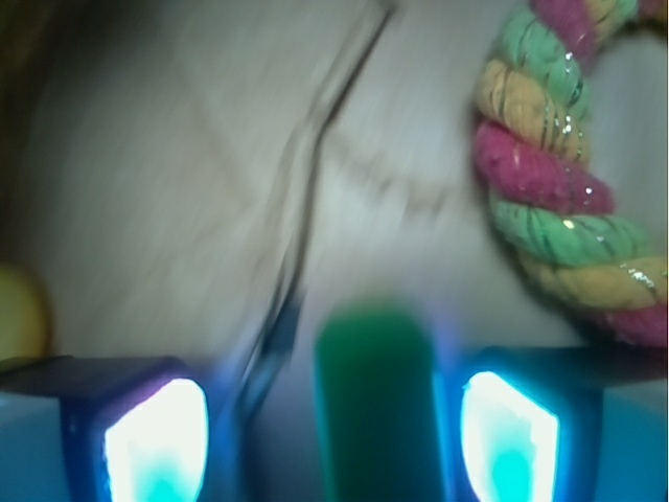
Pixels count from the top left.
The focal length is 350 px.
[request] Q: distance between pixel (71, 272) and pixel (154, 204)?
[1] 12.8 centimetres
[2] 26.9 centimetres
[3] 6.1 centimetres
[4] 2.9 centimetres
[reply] 4
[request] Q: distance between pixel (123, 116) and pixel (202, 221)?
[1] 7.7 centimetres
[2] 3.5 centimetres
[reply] 2
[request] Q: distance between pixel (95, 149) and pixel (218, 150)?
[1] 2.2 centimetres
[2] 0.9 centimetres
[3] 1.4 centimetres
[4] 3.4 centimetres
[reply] 4
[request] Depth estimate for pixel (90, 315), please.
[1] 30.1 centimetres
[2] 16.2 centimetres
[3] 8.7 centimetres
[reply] 3
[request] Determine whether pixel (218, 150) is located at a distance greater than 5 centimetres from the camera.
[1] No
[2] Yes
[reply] 2
